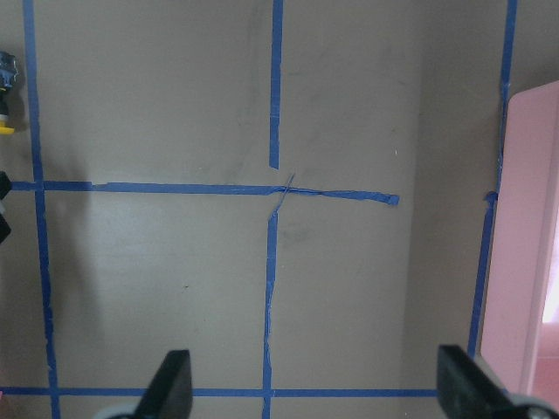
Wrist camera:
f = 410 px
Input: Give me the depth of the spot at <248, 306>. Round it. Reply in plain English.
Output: The spot at <248, 306> has a depth from the camera of 45 centimeters.
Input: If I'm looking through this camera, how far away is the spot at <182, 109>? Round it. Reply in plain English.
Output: The spot at <182, 109> is at a depth of 41 centimeters.
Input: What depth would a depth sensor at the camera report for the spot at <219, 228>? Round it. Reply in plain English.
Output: Measured from the camera, the spot at <219, 228> is 44 centimeters away.
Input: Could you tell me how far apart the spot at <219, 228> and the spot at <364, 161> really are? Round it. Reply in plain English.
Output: Straight-line distance, the spot at <219, 228> to the spot at <364, 161>: 17 centimeters.
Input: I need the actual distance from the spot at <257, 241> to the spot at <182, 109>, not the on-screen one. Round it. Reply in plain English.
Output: distance from the spot at <257, 241> to the spot at <182, 109> is roughly 16 centimeters
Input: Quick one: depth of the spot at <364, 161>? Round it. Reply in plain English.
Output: The picture puts the spot at <364, 161> at a depth of 43 centimeters.
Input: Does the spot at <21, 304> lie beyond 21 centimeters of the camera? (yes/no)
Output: yes
